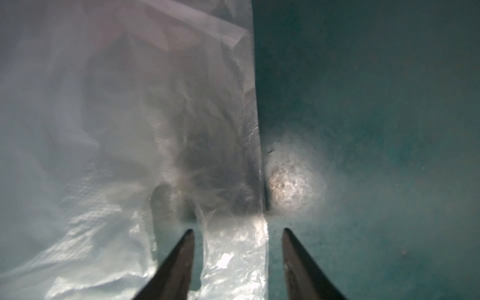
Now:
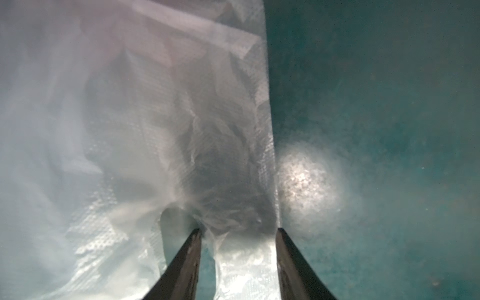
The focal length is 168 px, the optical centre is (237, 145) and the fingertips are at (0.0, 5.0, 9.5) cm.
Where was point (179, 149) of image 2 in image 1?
[173, 129]
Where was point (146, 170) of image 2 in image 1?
[140, 148]
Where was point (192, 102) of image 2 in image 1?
[186, 86]
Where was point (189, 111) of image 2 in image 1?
[183, 94]
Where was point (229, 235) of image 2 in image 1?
[217, 212]
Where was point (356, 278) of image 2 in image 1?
[339, 249]
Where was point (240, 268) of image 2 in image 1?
[227, 245]
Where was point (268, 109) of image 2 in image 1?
[254, 96]
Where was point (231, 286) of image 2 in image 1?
[217, 263]
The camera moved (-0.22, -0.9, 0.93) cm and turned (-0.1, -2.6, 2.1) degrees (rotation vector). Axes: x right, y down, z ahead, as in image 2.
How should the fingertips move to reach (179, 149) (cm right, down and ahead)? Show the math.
Match in image 1: (173, 129)
Lens distortion: small, but non-square pixels can throw off triangulation
Estimated depth ≈ 8.4 cm
Right of the camera = (x - centre x) × depth / focal length = (179 - 237) × 8.4 / 168 = -2.9 cm
Down from the camera = (y - centre y) × depth / focal length = (149 - 145) × 8.4 / 168 = 0.2 cm
From the fingertips = (right, down, depth) - fingertips = (-2.9, 0.2, 8.4) - (0.0, 5.0, 9.5) = (-2.9, -4.8, -1.1) cm
Between the fingers? no
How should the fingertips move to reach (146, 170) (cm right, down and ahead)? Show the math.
Match in image 1: (140, 148)
Lens distortion: small
Corrected for the turn = (140, 148) rotated by (0.1, 2.6, -2.1) degrees = (150, 151)
Disparity in y = 151 - 170 = -19 px
Pixels from centre = 151 - 145 = 6 px
Depth = (focal length × move down - pixels from centre × move ahead) / disparity = (168 × (-0.9) - 6 × 0.93) / (-19) = (-151.2 - 5.58) / (-19) = -156.78 / (-19) = 8.3 cm
Right of the camera = (x - centre x) × depth / focal length = (146 - 237) × 8.3 / 168 = -4.5 cm
Down from the camera = (y - centre y) × depth / focal length = (170 - 145) × 8.3 / 168 = 1.2 cm
From the fingertips = (right, down, depth) - fingertips = (-4.5, 1.2, 8.3) - (0.0, 5.0, 9.5) = (-4.5, -3.8, -1.2) cm
Between the fingers? no
